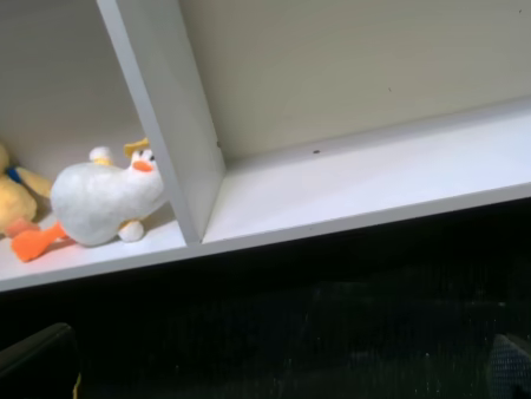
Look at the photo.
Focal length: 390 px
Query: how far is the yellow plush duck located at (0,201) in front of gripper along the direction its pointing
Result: Roughly 11.8 inches ahead of the tips.
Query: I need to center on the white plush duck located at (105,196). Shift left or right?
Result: The answer is left.
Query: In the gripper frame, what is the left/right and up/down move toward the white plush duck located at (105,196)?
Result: To line the gripper up with the white plush duck located at (105,196) in its own frame, it should move 5.5 inches left and 2.7 inches down.
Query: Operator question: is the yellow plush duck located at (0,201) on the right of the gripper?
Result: nope
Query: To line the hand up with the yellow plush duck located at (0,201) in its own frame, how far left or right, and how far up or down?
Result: The gripper should go 11.5 inches left and 4.4 inches down.
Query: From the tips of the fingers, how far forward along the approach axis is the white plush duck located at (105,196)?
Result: Approximately 8.9 inches.
